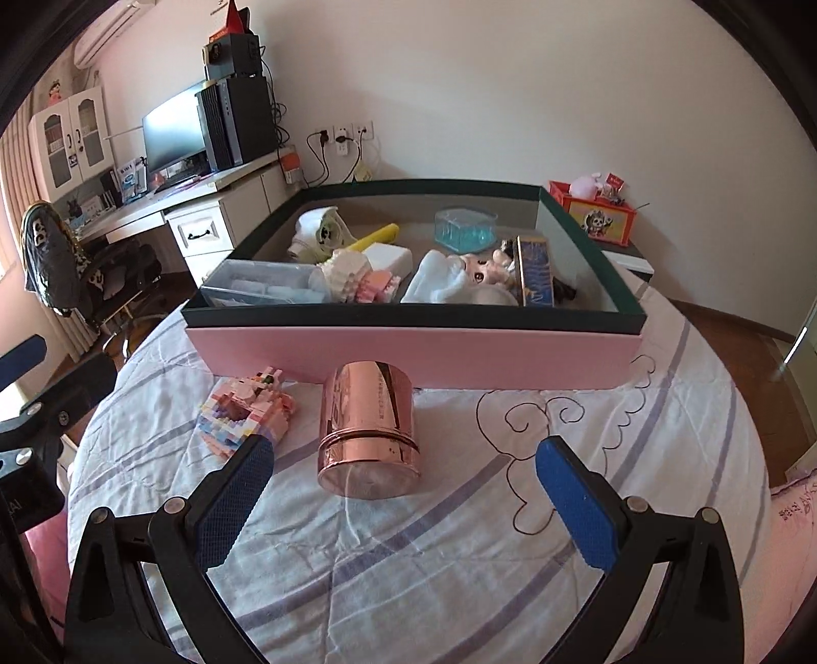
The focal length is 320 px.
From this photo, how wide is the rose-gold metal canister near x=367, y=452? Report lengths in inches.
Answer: 1.6 in
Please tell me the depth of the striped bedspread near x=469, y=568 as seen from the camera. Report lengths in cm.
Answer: 11.0 cm
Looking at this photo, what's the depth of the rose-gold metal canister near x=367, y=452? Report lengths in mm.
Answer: 115 mm
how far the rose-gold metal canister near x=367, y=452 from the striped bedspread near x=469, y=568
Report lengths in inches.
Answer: 2.7 in
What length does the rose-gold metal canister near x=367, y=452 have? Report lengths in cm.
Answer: 6.5 cm
